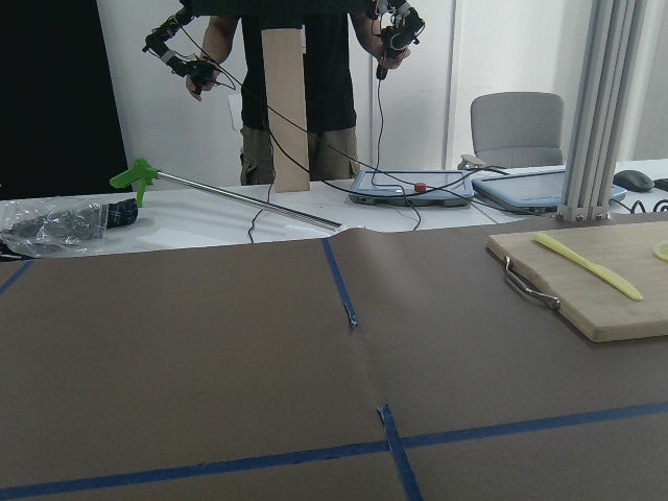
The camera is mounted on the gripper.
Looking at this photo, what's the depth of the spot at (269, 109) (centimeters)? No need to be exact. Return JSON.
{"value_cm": 118}

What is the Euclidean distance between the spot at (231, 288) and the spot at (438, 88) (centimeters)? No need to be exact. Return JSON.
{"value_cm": 220}

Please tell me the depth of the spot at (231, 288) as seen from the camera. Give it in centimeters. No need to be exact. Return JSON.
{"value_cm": 56}

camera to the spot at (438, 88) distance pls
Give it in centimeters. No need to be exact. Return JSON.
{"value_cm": 247}

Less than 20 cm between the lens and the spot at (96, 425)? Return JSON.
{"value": false}

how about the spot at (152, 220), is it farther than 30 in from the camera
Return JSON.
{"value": true}

